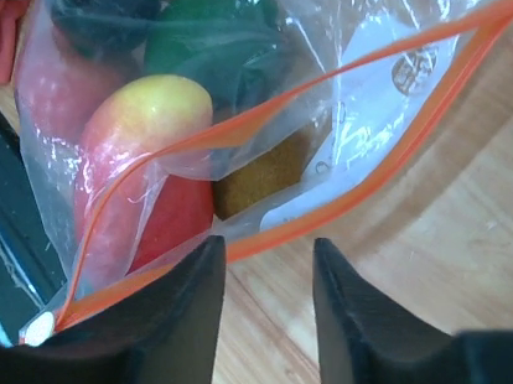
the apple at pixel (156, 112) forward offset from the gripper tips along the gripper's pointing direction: 0.076 m.
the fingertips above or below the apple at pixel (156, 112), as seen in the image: Below.
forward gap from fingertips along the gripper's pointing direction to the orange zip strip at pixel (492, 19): 0.097 m.
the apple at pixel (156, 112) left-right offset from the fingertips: Left by 0.050 m.
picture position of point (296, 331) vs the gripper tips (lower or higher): Lower.
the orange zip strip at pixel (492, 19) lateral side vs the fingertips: Right.
